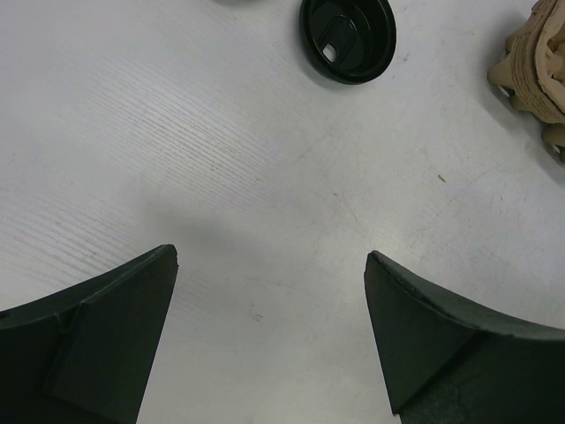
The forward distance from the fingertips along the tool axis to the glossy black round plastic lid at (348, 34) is 23 cm.
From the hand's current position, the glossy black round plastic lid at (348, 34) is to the right.
